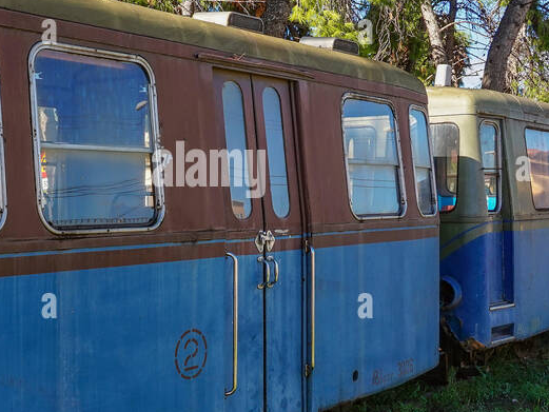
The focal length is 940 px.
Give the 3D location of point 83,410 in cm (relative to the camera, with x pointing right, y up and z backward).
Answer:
(-100, -107, -485)

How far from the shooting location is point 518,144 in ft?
35.0

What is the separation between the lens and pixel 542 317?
36.0 feet

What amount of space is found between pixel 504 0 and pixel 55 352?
566 inches

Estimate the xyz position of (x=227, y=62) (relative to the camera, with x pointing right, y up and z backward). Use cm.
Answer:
(-32, 94, -614)

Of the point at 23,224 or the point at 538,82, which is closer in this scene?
the point at 23,224

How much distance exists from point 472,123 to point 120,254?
5751 millimetres

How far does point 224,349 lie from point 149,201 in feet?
3.66

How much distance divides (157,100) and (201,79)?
1.58ft

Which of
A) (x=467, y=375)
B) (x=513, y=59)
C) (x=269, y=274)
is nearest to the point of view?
(x=269, y=274)

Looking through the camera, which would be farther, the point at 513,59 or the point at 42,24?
the point at 513,59

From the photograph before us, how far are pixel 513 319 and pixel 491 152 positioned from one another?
181 centimetres

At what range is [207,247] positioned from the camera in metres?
5.79

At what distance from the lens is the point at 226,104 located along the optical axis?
6.19 meters

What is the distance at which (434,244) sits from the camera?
340 inches

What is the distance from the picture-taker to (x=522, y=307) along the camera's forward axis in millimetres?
10404

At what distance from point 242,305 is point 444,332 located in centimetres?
467

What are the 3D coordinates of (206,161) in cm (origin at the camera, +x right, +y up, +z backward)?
(-43, 28, -586)

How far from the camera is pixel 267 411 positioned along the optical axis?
6.30m

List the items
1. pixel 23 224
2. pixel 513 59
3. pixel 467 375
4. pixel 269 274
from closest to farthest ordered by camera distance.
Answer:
pixel 23 224, pixel 269 274, pixel 467 375, pixel 513 59

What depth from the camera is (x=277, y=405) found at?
641 centimetres

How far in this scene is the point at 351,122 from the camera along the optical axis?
7494mm
